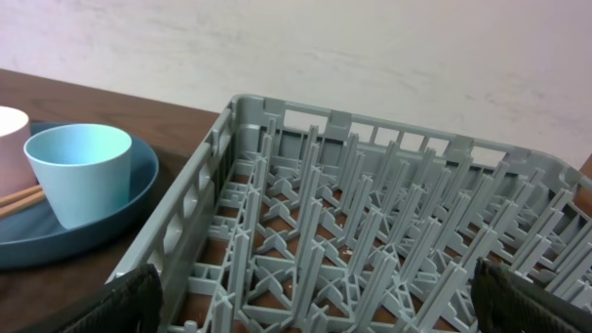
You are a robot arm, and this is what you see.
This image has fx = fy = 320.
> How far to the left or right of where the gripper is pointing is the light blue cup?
8.6 inches to the left
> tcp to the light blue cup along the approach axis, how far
7.9 inches
